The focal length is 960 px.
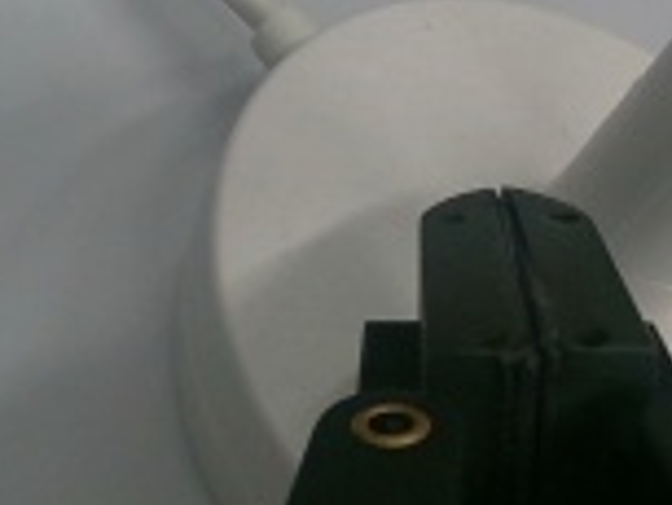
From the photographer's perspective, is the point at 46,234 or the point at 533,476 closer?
the point at 533,476

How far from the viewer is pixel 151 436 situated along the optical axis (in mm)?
130

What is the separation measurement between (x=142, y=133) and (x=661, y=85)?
87 millimetres

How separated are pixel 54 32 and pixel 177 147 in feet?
0.09

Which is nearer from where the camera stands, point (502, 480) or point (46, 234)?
point (502, 480)

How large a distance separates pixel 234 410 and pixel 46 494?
1.16 inches

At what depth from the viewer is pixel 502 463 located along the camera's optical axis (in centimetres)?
7.6

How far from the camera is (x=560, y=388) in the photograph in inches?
2.89

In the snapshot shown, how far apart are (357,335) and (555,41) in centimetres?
6.5

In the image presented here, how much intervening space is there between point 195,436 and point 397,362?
1.95 inches

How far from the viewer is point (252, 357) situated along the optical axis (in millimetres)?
108

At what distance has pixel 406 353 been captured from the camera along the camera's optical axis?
8.5 cm

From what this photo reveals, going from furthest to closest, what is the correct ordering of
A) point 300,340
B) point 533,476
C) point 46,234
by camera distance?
point 46,234 → point 300,340 → point 533,476

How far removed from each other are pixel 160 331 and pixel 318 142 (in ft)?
0.12

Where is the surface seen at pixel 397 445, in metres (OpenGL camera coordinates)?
(0.004, -0.013, -0.067)

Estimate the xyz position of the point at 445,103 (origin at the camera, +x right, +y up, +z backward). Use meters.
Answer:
(0.016, 0.021, -0.135)

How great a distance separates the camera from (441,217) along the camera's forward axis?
100 mm

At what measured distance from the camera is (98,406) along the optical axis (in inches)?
5.14

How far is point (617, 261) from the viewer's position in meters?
0.09

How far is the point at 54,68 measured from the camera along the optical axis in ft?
0.51

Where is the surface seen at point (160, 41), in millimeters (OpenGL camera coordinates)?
(-30, 36, -165)

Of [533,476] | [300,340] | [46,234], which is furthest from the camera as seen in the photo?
[46,234]
